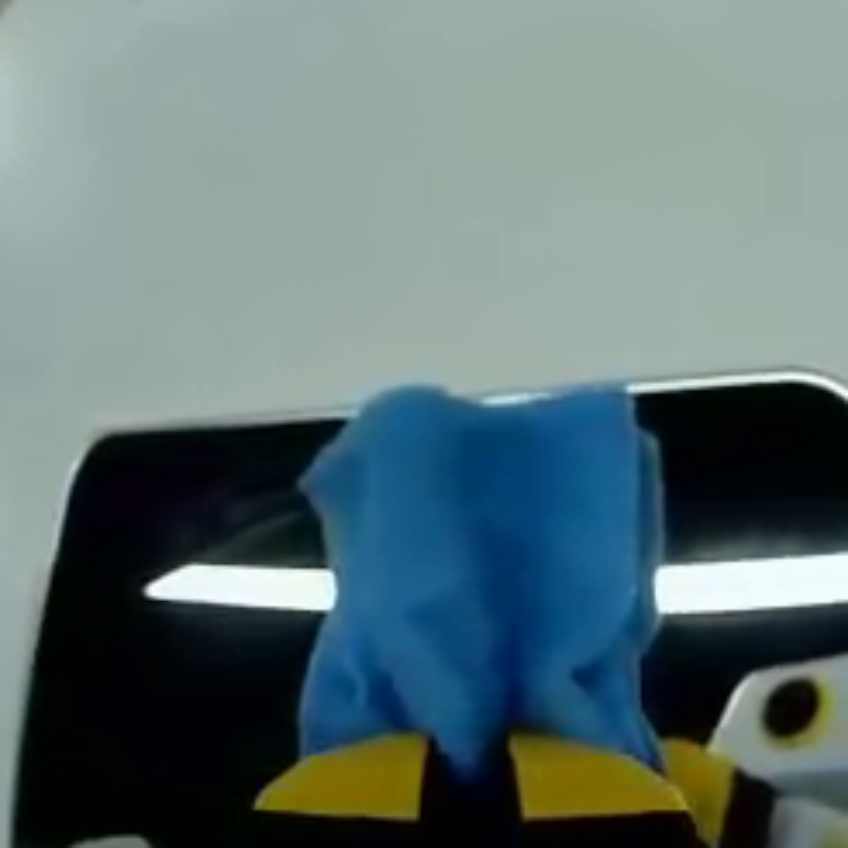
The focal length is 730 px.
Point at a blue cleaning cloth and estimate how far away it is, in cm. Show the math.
Pixel: (487, 532)
Opposite edges: (339, 582), (649, 582)
Apparent size = 649 - 339 = 310 px
Physical size: about 5.2 cm
Distance from the camera = focal length * physical size / apparent size = 730 * 5.2 / 310 = 12.2 cm
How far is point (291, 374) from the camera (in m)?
0.205
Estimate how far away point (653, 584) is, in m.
0.119
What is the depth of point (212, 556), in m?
0.186
